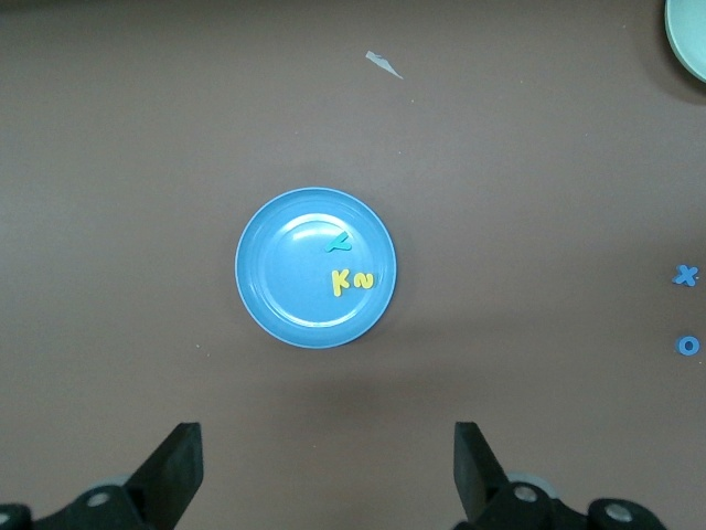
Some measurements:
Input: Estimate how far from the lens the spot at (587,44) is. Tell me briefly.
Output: Close to 52.0 centimeters.
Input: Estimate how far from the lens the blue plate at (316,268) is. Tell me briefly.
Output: Close to 54.0 centimeters.
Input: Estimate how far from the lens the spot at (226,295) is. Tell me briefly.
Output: Close to 55.2 centimeters.
